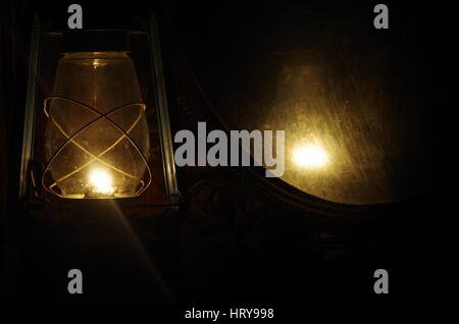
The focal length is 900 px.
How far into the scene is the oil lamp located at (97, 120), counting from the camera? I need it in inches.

32.7 inches

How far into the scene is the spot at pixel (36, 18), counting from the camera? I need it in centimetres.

80.5 centimetres

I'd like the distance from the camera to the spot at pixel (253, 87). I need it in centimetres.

88.5 centimetres

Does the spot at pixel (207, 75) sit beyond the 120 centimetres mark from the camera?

No

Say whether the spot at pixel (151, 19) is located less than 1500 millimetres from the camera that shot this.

Yes

